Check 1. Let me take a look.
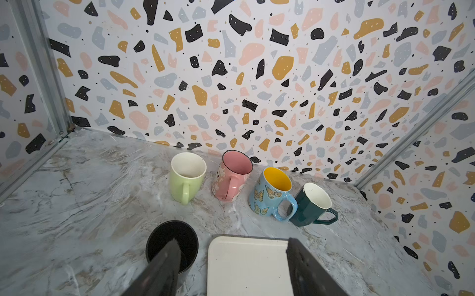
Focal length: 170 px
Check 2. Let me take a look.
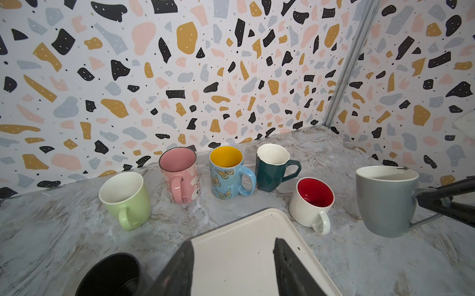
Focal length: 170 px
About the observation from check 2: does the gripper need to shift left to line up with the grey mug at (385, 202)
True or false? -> false
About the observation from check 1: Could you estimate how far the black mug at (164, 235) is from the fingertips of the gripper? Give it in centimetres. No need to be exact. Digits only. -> 26
